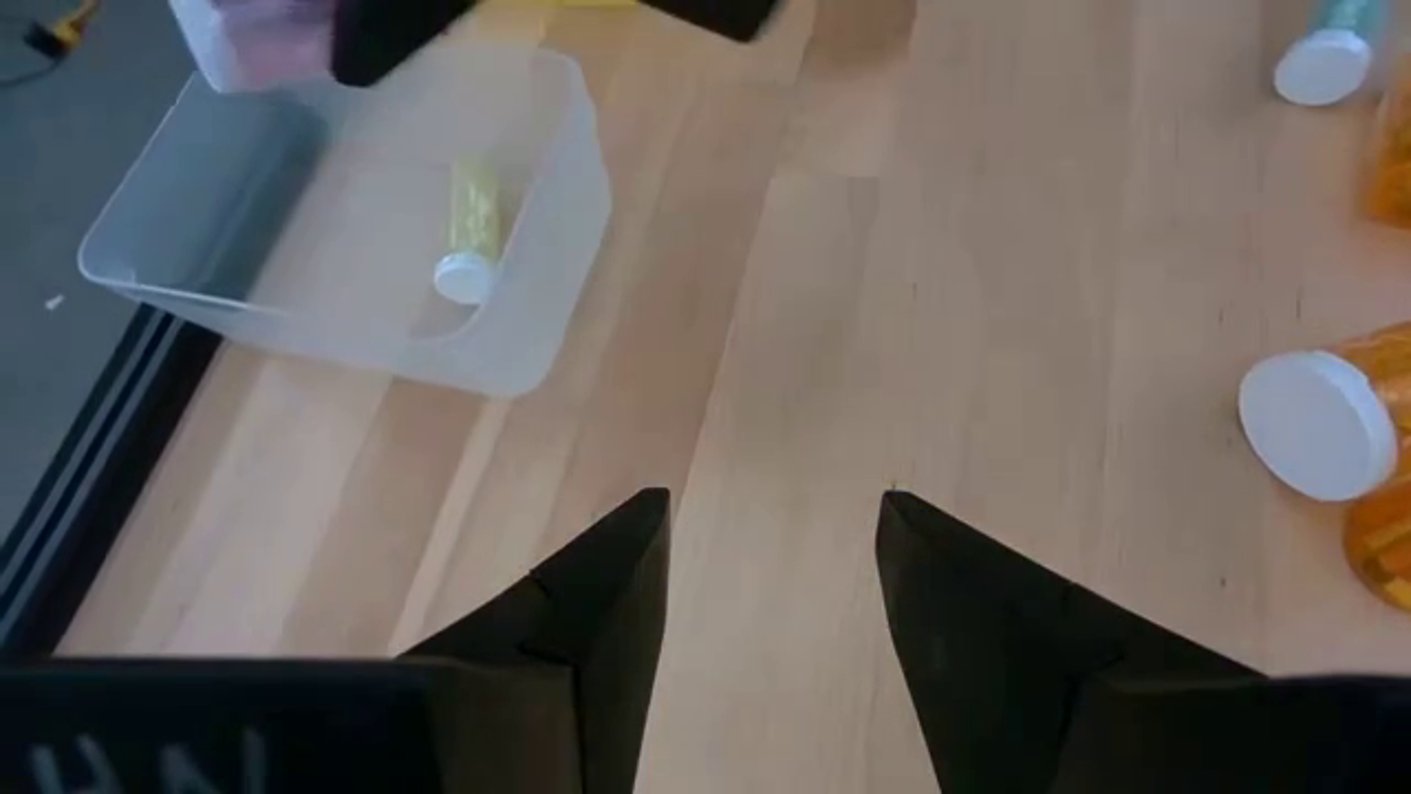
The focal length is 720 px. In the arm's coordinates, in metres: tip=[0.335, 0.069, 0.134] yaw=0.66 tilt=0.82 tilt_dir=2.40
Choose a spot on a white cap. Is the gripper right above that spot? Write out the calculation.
White cap: pixel (1315, 417)
Spot straight below the gripper: (820, 649)
Error right in the image ≈ 0.150 m
Error up in the image ≈ 0.056 m
Image right, in the arm's axes = (cos(yaw), sin(yaw)) = (cos(0.66), sin(0.66)) = (0.790, 0.613)
Image up, in the arm's axes = (-sin(yaw), cos(yaw)) = (-0.613, 0.790)
Move = error right · image right + error up · image up = 0.150 · (0.790, 0.613) + 0.056 · (-0.613, 0.790) = (0.084, 0.136) m
New position = tip + move = (0.335, 0.069) + (0.084, 0.136) = (0.419, 0.205) m
Distance to move = √(0.084² + 0.136²) = 0.160 m
Lined up (within 0.02 m)? 0.160 ≥ 0.02, so no
